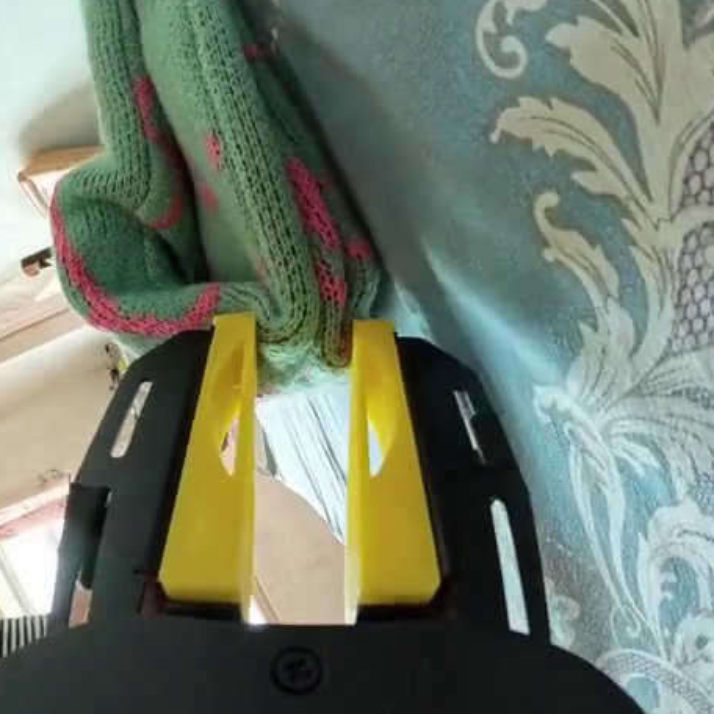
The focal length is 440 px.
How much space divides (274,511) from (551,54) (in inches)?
136.55

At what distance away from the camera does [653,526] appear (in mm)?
91

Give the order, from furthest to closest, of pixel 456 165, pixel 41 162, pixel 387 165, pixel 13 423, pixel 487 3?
pixel 13 423 → pixel 41 162 → pixel 387 165 → pixel 456 165 → pixel 487 3

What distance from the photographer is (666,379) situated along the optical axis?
7.6cm

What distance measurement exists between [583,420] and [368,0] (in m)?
0.127

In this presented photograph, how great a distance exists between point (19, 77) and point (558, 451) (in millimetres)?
888

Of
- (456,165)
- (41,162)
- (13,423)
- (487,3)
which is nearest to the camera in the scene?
(487,3)

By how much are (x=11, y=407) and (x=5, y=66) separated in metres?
3.180

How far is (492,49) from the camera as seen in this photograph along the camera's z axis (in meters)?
0.077

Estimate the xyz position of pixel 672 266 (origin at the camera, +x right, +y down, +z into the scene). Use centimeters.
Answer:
(5.7, -1.5, 6.6)

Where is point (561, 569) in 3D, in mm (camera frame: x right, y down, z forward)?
(72, 73, 135)

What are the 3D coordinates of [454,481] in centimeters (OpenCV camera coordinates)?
(1.8, 2.3, 7.8)

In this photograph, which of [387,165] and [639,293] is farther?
[387,165]

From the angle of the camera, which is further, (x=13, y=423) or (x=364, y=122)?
(x=13, y=423)

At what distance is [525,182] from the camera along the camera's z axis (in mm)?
89

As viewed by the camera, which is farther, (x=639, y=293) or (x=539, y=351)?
(x=539, y=351)

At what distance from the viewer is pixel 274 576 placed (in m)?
3.182

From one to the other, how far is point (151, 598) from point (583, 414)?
102 millimetres

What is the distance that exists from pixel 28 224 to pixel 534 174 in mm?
1310

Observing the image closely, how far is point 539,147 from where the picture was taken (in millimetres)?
81

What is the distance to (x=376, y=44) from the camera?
10.7 centimetres

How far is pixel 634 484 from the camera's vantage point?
9.4 centimetres

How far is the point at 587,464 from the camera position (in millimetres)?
109
